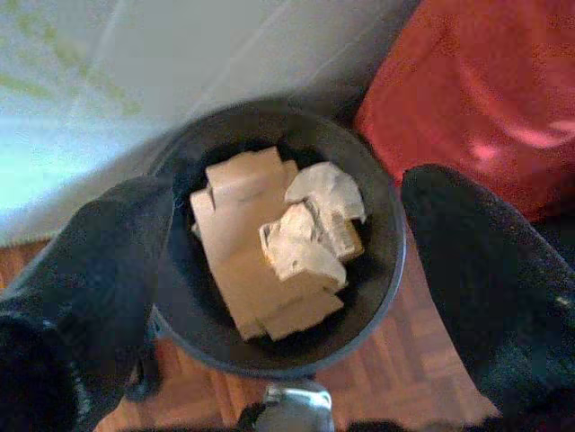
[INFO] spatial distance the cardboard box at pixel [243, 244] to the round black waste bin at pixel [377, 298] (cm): 19.5
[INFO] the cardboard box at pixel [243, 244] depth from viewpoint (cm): 50.5
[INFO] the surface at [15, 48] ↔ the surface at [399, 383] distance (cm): 67.2
